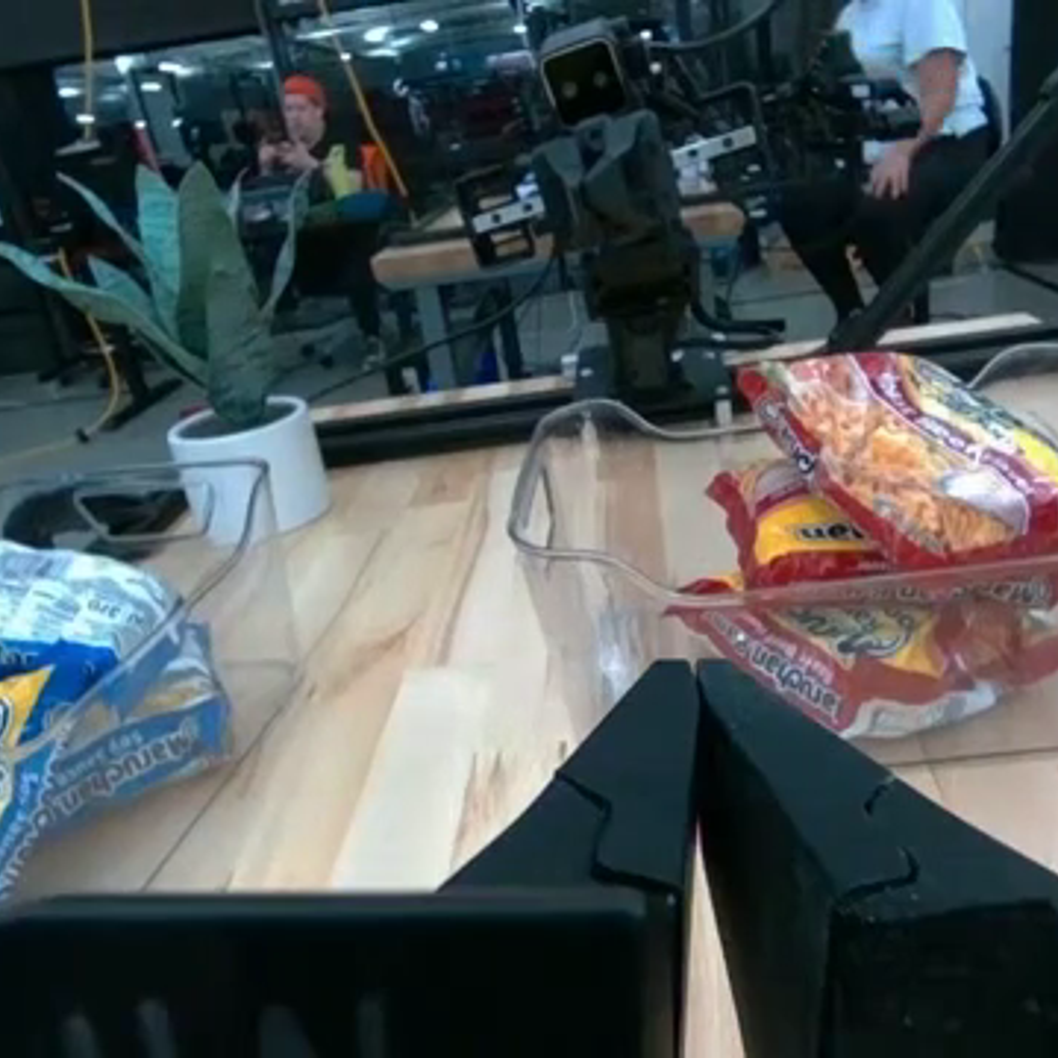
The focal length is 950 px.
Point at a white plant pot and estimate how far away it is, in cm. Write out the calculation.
Location: (280, 442)
Endpoints: (185, 489), (317, 449)
Size in pixels = √((317 − 185)² + (489 − 449)²) = 138 px
Actual size ≈ 9.4 cm
Distance = focal length × actual size ÷ size in pixels = 950 × 9.4 ÷ 138 = 64.7 cm
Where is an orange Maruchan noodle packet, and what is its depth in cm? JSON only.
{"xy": [889, 671], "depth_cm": 35.3}
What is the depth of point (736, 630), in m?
0.339
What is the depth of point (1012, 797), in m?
0.339
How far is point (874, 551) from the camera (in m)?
0.373
